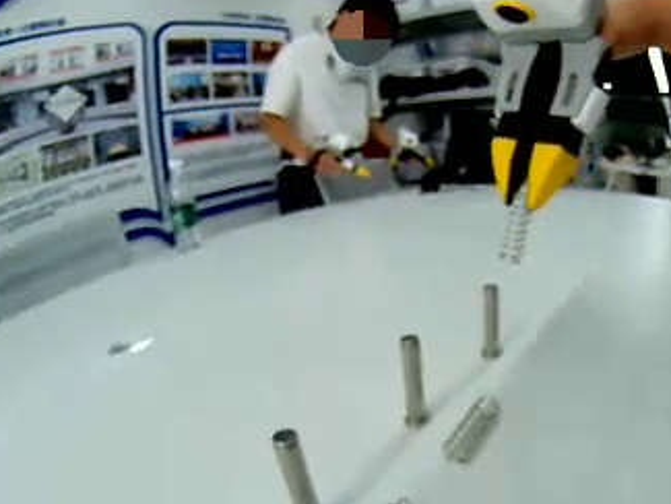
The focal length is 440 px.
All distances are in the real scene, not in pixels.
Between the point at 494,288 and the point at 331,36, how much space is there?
53.24 inches

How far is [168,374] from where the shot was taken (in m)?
0.38

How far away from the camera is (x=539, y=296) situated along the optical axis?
1.441ft

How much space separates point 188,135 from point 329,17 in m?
1.38

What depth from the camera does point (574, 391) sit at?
25.7 centimetres

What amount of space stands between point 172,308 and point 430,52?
2.99 metres

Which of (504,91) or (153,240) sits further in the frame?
(153,240)

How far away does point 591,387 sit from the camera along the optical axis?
25.7 centimetres

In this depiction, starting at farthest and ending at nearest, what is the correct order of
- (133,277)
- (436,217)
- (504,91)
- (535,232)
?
(436,217)
(133,277)
(535,232)
(504,91)

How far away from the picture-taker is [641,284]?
1.461ft

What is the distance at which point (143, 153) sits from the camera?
6.866 ft

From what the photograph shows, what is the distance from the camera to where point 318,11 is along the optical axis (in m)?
2.77

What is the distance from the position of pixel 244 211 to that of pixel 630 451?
2.52 meters

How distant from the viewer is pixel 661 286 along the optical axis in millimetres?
429

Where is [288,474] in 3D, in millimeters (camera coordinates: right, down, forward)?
(-23, 92, 169)

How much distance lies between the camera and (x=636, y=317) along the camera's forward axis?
14.04 inches

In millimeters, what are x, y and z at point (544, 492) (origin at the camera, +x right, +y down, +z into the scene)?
(103, 118, 176)

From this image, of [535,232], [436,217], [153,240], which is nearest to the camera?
[535,232]

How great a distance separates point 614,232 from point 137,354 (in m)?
0.82

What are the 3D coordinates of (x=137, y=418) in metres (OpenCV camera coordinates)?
(-0.165, 0.122, 0.310)

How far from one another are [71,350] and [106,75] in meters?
1.90

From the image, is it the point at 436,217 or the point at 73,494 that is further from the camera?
the point at 436,217

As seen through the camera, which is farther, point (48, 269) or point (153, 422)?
point (48, 269)
